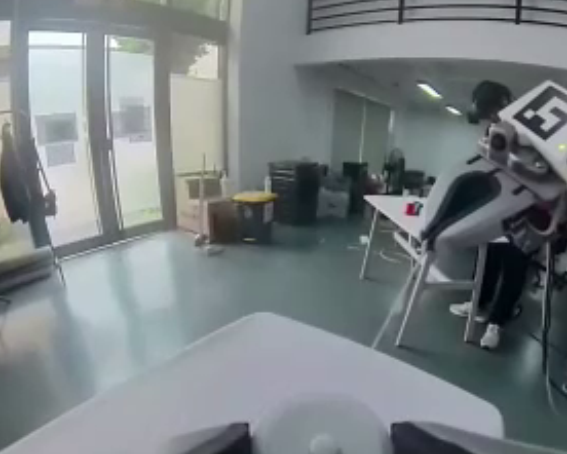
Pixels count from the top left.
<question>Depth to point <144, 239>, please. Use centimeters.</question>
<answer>It's roughly 389.8 cm from the lens.</answer>
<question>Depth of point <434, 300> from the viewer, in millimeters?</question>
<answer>I'd say 2392 mm.</answer>
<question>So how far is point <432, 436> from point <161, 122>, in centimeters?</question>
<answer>That's roughly 443.9 cm.</answer>
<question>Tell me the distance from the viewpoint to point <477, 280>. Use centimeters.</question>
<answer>Depth: 168.3 cm.</answer>
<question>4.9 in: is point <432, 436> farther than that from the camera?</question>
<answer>no</answer>
